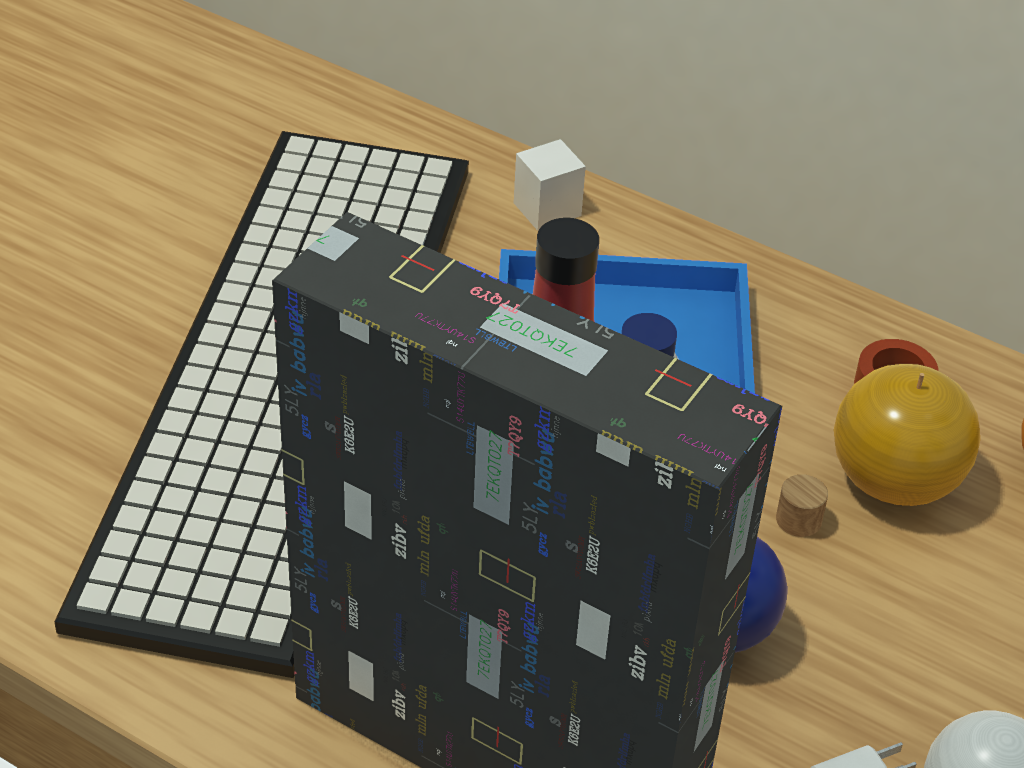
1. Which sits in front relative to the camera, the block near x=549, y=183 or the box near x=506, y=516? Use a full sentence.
Between the block near x=549, y=183 and the box near x=506, y=516, the one closer to the camera is the box.
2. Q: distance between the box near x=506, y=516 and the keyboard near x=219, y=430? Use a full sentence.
The 3D distance between the box near x=506, y=516 and the keyboard near x=219, y=430 comes to 0.349 m.
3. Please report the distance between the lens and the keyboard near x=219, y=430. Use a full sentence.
The distance from the camera to the keyboard near x=219, y=430 is 1.154 m.
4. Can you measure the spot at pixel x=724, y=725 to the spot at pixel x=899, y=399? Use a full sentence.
As the crow flies, the spot at pixel x=724, y=725 to the spot at pixel x=899, y=399 is 0.211 m.
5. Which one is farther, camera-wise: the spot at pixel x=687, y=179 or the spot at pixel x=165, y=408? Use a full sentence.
As for the spot at pixel x=687, y=179 and the spot at pixel x=165, y=408, the farther away is the spot at pixel x=687, y=179.
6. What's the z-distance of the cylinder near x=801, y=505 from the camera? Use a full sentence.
The cylinder near x=801, y=505 appears at a camera distance of 1.120 m.
